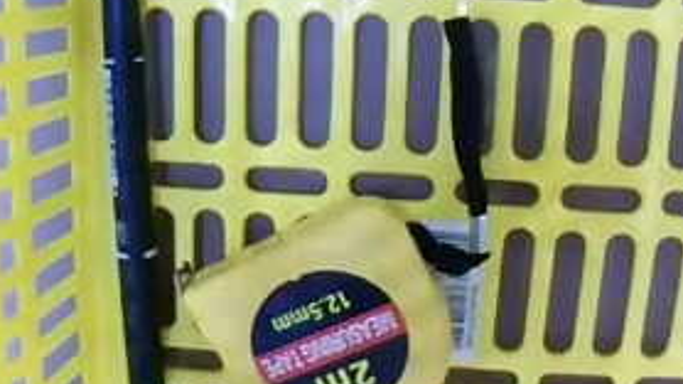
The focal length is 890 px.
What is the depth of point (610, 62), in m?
0.21
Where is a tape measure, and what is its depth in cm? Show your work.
Pixel: (327, 321)
Opposite edges: (236, 382), (433, 277)
Span in pixels = √((433 - 236)² + (382 - 277)²) = 223 px
Actual span ≈ 5.7 cm
Distance = focal length · actual span / span in pixels = 890 · 5.7 / 223 = 22.7 cm
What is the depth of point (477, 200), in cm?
22.2
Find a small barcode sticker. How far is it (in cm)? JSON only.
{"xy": [465, 289], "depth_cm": 23.4}
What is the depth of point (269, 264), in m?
0.22
